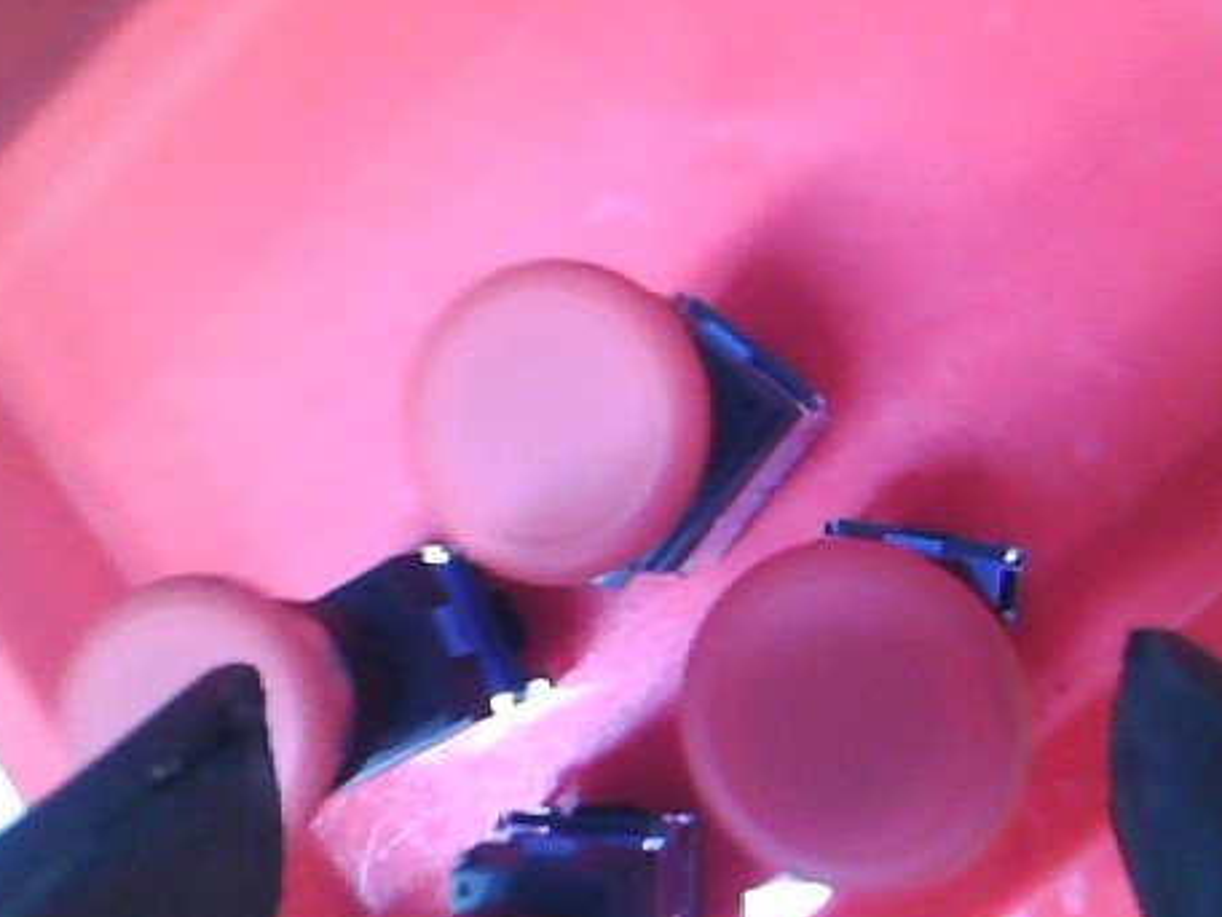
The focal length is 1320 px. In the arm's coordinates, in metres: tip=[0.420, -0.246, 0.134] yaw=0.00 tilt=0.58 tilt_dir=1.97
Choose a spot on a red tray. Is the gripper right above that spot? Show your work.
Red tray: pixel (958, 20)
Spot straight below the gripper: (795, 718)
Error right in the image ≈ 0.020 m
Error up in the image ≈ 0.112 m
Image right, in the arm's axes = (cos(yaw), sin(yaw)) = (cos(0.00), sin(0.00)) = (1.000, 0.000)
Image up, in the arm's axes = (-sin(yaw), cos(yaw)) = (0.000, 1.000)
Move = error right × image right + error up × image up = 0.020 × (1.000, 0.000) + 0.112 × (0.000, 1.000) = (0.020, 0.112) m
Target = tip + move = (0.420, -0.246) + (0.020, 0.112) = (0.440, -0.134) m
Distance to move = √(0.020² + 0.112²) = 0.114 m
Lined up (within 0.02 m)? 0.114 ≥ 0.02, so no
